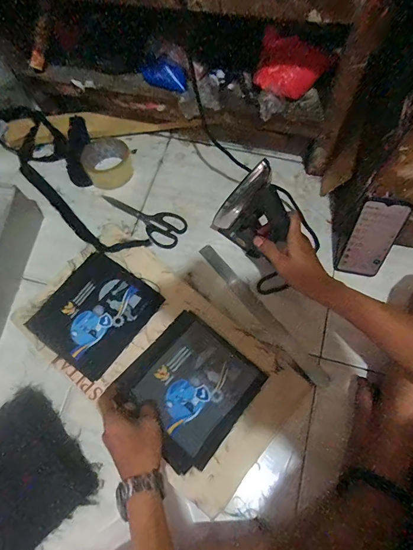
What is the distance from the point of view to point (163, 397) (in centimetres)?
51.8

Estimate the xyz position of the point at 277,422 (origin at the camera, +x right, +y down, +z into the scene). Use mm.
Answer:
(110, 228, 531)

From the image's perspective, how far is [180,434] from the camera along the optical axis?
19.73 inches

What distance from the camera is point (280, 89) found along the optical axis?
1.855 feet

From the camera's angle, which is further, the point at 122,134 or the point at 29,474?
the point at 122,134

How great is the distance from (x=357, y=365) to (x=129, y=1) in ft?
2.22

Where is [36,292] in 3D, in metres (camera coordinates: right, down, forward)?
(-0.306, 0.031, 0.618)

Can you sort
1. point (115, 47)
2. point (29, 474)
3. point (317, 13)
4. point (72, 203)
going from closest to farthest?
point (317, 13) → point (29, 474) → point (115, 47) → point (72, 203)

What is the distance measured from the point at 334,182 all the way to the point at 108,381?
1.807 ft

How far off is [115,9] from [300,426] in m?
0.72

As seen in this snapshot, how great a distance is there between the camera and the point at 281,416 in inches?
21.00

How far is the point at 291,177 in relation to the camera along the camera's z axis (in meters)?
0.70

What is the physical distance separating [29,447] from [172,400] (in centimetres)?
23.2

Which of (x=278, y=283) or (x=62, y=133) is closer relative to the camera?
(x=278, y=283)

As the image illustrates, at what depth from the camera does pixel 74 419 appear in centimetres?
55.3

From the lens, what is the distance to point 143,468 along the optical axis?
1.305ft

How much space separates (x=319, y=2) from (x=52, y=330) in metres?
0.60

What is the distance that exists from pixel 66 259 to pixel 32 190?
0.18m

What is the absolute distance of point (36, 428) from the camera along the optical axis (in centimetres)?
53.9

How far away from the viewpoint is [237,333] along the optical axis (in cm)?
56.5

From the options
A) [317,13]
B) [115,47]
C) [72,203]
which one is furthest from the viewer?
[72,203]

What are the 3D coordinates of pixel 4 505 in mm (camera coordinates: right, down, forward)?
(-287, 328, 488)

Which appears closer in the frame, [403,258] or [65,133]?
[403,258]
